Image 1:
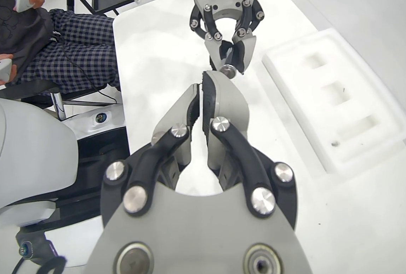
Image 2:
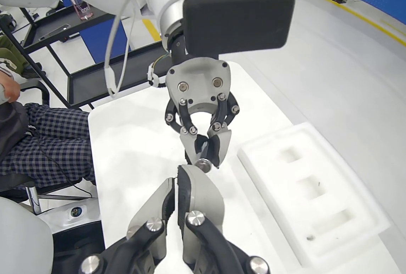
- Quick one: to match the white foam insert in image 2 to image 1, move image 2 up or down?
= up
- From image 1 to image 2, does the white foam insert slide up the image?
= no
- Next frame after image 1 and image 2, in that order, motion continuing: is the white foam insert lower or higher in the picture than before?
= lower
